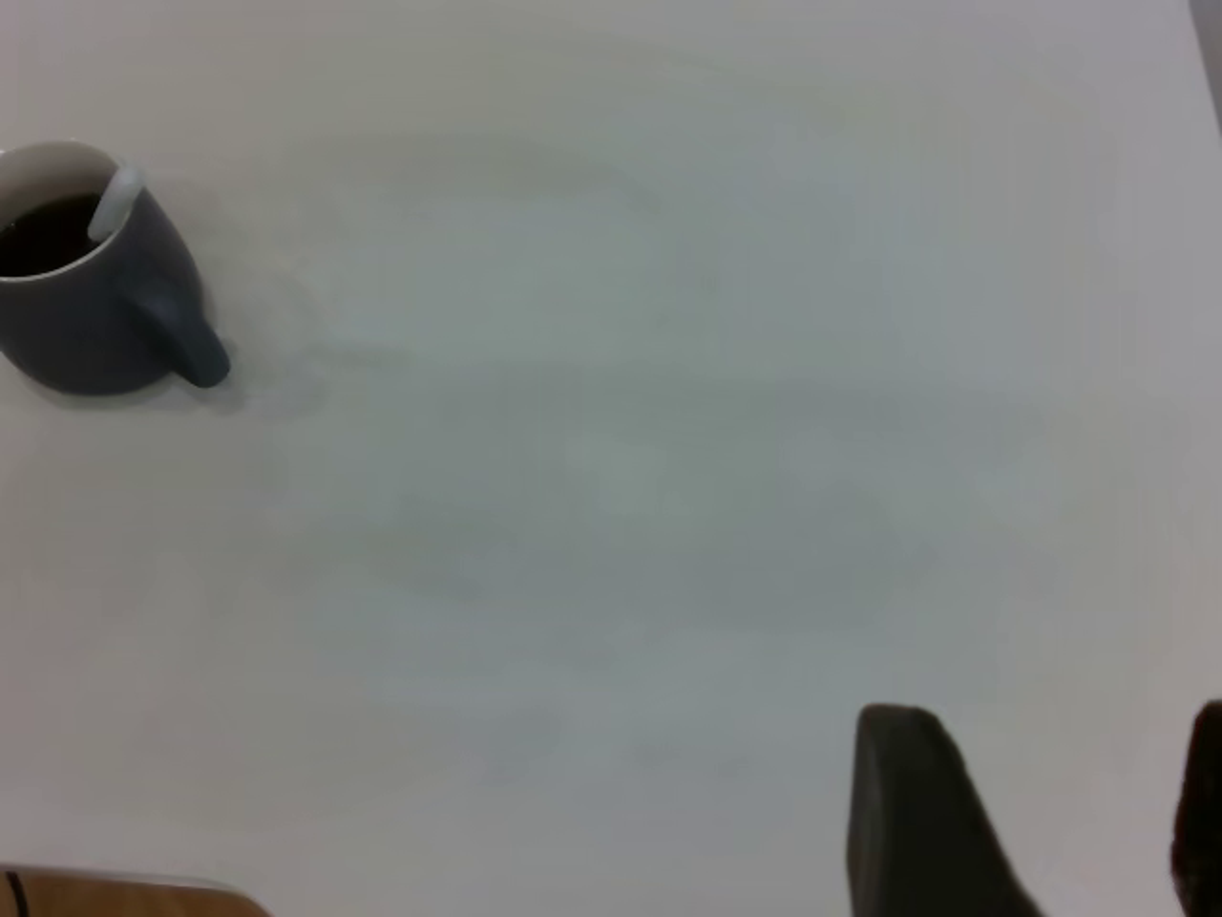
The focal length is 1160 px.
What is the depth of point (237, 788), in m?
0.451
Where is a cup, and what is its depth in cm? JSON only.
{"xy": [104, 323], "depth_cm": 49.3}
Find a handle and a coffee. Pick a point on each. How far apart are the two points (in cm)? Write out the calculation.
Handle: at (188, 342), depth ≈ 50.5 cm
Coffee: at (44, 239), depth ≈ 49.7 cm
Gap across the image ≈ 7.1 cm
Depth gap = 50.5 − 49.7 = 0.8 cm
Straight-line distance = √(gap across the image² + depth gap²) = √(7.1² + 0.8²) = 7.1 cm
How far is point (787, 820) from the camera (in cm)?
45.1
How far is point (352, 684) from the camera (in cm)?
47.1
